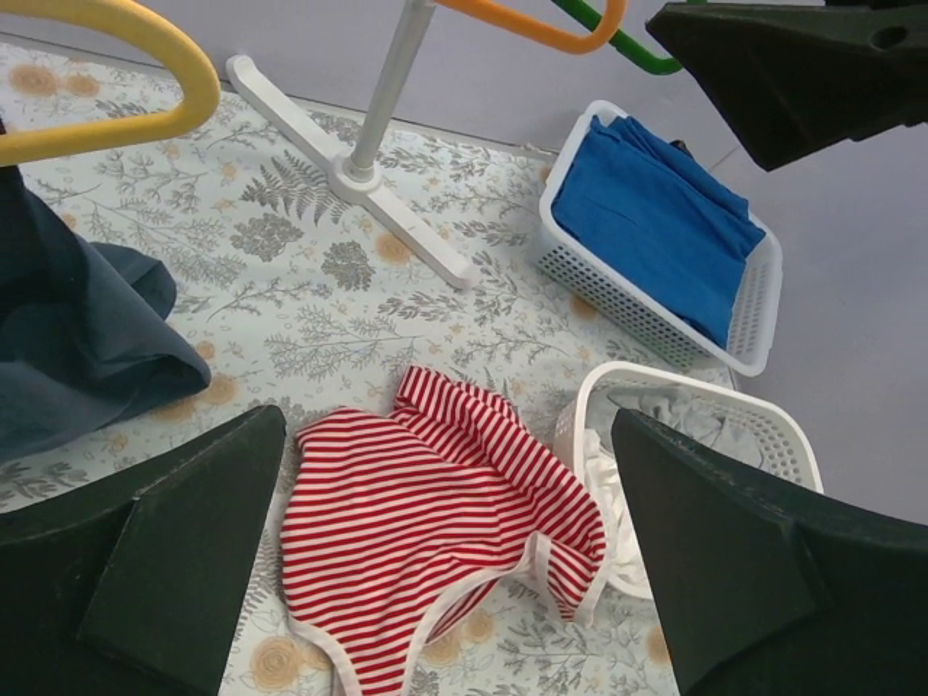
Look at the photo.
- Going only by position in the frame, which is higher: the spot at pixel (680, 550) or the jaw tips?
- the jaw tips
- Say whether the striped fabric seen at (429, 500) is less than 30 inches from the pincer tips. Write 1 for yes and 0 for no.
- 1
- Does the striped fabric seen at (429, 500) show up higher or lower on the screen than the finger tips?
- lower
